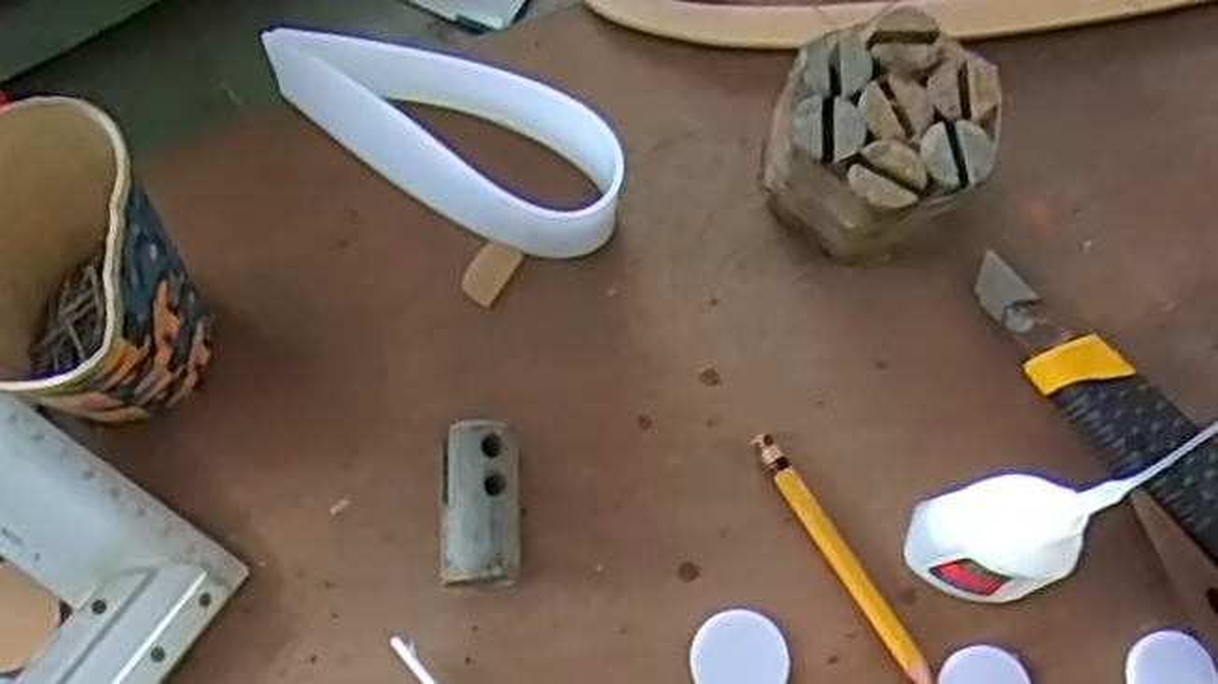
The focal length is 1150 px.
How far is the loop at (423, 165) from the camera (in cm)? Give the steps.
Endpoints: (263, 46), (625, 179)
Actual size ≈ 13.6 cm
Apparent size = √((625 - 263)² + (179 - 46)²) = 386 px
Depth = focal length × actual size / apparent size = 1150 × 13.6 / 386 = 40.5 cm
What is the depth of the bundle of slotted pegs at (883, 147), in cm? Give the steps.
Endpoints: (883, 11), (881, 249)
Actual size ≈ 8.4 cm
Apparent size = √((883 - 881)² + (249 - 11)²) = 238 px
Depth = focal length × actual size / apparent size = 1150 × 8.4 / 238 = 40.6 cm
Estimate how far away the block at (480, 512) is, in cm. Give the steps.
Endpoints: (480, 419), (480, 581)
Actual size ≈ 5.3 cm
Apparent size = 581 - 419 = 162 px
Depth = focal length × actual size / apparent size = 1150 × 5.3 / 162 = 37.6 cm
